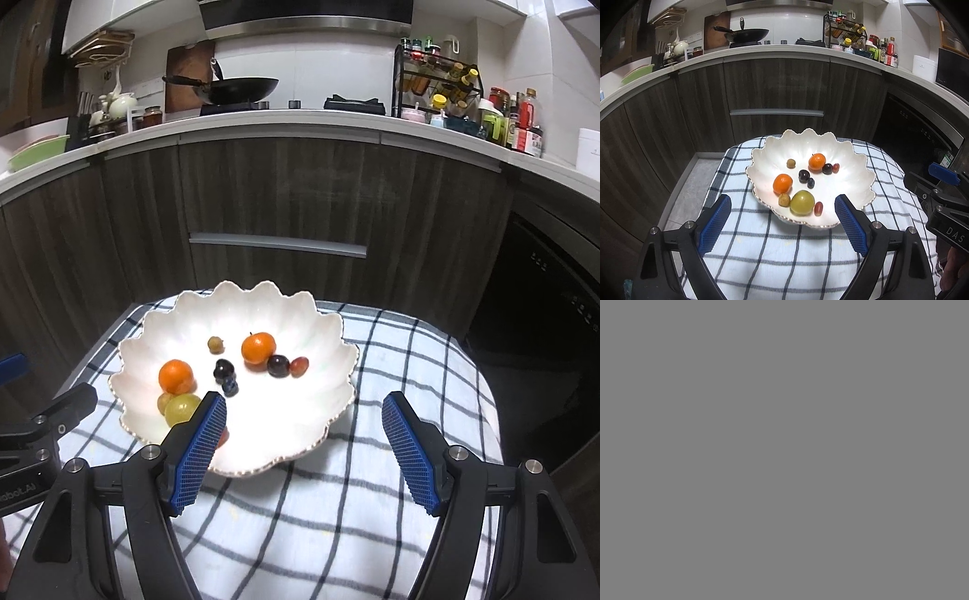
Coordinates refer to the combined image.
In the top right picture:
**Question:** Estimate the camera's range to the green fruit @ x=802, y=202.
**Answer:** About 24.4 cm

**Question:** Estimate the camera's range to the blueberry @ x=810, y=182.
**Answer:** About 31.3 cm

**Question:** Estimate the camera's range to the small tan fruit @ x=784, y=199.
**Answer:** About 26.5 cm

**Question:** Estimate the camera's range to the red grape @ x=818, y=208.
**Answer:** About 26.3 cm

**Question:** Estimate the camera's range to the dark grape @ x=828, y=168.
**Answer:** About 34.3 cm

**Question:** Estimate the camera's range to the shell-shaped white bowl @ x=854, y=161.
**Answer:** About 33.8 cm

